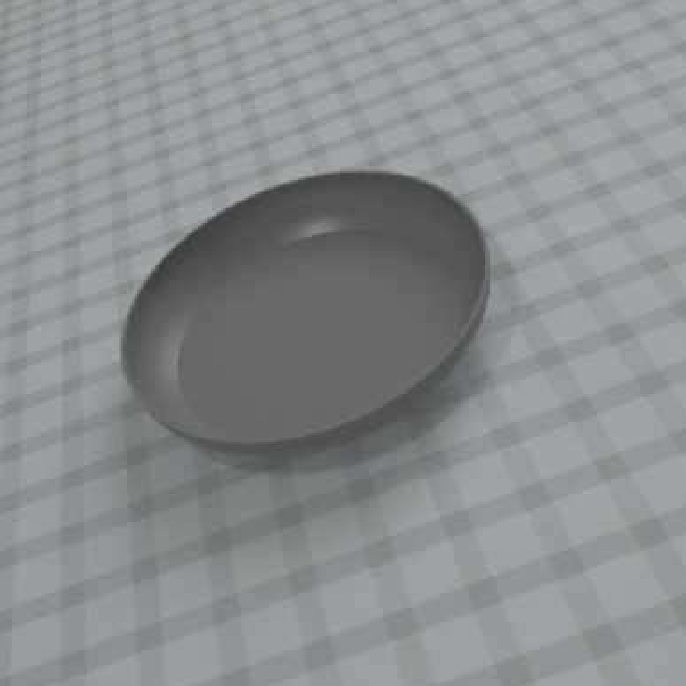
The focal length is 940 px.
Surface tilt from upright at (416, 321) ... 90°
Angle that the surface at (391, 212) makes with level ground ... 45°
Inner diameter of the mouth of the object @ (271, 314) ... 0.101 meters
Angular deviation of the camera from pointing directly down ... 47°
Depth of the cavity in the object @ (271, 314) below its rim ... 0.015 meters
